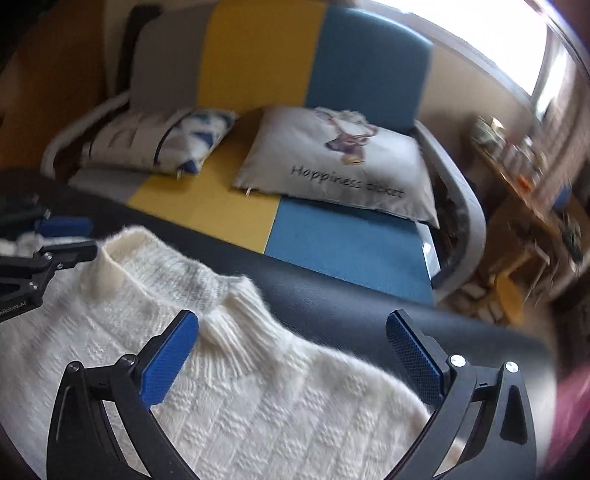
Prompt: Between the black tabletop at pixel (332, 295) and the spot at pixel (314, 83), what's closest to the camera?
Response: the black tabletop at pixel (332, 295)

Prompt: I'd like the distance from the camera to the spot at pixel (312, 274). In inches, please.
Response: 7.8 inches

Prompt: Report the depth value at the deer-print cushion at pixel (343, 159). In inches, please.
Response: 19.6 inches

Prompt: I'd like the distance from the camera to the triangle-patterned cushion at pixel (162, 144). In inches, please.
Response: 18.8 inches

Prompt: Which has the lower depth value, the spot at pixel (389, 85) or the spot at pixel (104, 292)?
Response: the spot at pixel (104, 292)

Prompt: Which one's further back, the spot at pixel (208, 218) or the spot at pixel (118, 349)?
Response: the spot at pixel (208, 218)

